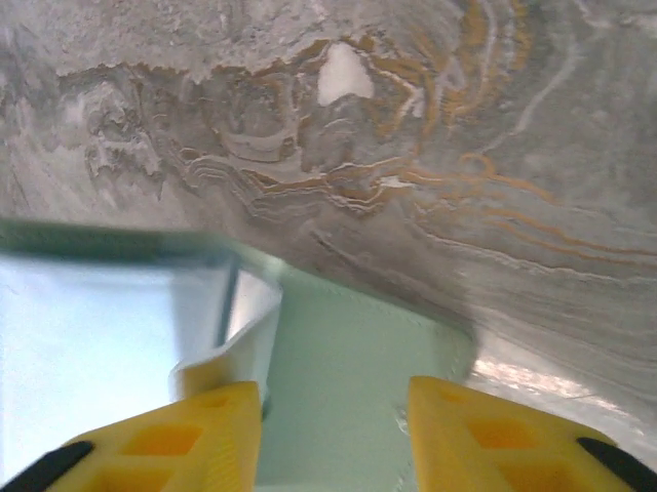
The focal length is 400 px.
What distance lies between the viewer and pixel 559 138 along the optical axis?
0.09 meters

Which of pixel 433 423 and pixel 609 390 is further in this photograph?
pixel 609 390

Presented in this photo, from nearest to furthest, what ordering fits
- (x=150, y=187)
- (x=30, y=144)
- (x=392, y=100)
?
1. (x=392, y=100)
2. (x=150, y=187)
3. (x=30, y=144)

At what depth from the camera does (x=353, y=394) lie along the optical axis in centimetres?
13.8

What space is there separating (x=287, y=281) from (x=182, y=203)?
0.08 meters

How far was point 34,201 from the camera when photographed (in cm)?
37.4

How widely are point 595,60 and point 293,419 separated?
14.0 cm

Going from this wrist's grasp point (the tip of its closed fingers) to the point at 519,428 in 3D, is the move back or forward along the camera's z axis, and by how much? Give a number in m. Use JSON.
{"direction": "back", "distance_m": 0.024}

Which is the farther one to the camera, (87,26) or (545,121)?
(87,26)

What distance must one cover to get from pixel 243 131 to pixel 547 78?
109mm

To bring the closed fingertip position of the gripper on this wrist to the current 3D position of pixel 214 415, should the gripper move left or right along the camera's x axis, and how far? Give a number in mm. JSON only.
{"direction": "left", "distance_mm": 22}

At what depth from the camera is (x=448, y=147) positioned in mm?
107

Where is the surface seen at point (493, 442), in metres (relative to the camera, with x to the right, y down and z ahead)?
(0.030, 0.036, 0.073)

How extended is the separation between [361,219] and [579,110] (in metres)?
0.07

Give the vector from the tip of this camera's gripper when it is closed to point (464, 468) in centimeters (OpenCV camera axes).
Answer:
(1.8, -0.4, -3.7)

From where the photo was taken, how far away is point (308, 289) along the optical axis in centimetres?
14.5

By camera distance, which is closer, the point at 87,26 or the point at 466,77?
the point at 466,77

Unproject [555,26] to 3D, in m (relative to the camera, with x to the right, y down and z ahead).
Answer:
(0.049, -0.048, 0.086)

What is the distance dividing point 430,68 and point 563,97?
0.111ft

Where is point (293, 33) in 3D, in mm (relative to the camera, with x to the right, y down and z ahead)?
(-12, -71, 133)

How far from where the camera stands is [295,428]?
0.15 metres

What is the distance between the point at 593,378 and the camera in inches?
3.74

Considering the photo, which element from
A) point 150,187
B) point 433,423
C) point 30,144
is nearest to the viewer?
point 433,423

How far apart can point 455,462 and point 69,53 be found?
0.31 meters

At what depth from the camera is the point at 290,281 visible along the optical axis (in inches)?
5.97

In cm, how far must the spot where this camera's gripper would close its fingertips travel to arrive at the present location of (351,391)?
4.7

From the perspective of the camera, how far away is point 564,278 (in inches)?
3.74
